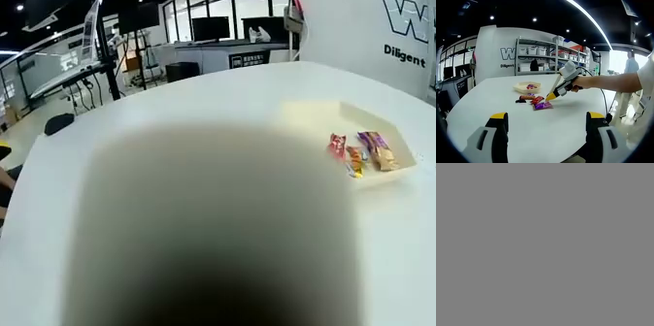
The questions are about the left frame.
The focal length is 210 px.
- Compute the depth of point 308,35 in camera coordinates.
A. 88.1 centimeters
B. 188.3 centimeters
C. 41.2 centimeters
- B
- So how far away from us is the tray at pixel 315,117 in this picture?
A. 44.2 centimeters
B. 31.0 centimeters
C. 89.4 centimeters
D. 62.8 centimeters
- B
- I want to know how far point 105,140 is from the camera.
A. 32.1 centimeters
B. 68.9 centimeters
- A
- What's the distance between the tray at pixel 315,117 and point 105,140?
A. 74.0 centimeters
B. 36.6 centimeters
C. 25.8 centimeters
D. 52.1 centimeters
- B
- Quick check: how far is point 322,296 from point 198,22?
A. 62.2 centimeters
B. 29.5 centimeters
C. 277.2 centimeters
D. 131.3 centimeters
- C
